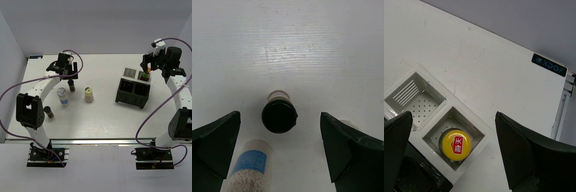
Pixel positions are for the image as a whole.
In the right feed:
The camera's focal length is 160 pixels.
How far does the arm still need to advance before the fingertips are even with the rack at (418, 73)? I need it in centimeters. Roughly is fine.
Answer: About 13 cm.
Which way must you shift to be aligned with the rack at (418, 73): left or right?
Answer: From what I can see, left.
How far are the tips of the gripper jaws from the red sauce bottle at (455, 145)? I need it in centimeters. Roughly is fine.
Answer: Looks like 4 cm.
